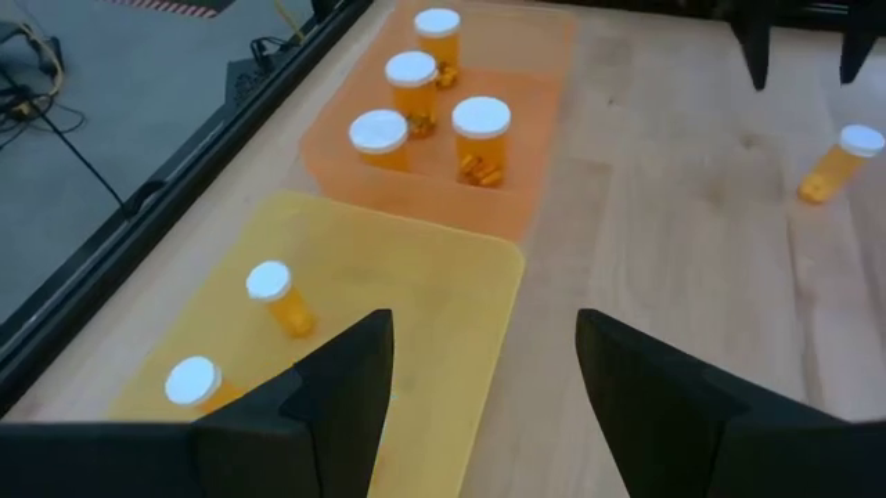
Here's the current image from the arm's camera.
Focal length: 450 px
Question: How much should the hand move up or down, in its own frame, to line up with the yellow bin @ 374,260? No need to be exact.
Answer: Down: 7cm

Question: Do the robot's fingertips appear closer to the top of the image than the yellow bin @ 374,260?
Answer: No

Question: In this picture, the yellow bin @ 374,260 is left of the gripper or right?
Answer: Left

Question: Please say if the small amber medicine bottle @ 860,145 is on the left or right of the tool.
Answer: Right

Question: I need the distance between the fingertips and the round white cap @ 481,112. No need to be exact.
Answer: 27cm

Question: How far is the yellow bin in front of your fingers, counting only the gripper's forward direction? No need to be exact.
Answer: 22cm

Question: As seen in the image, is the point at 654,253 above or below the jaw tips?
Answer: Above

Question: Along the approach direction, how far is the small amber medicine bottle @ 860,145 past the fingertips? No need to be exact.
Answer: 23cm

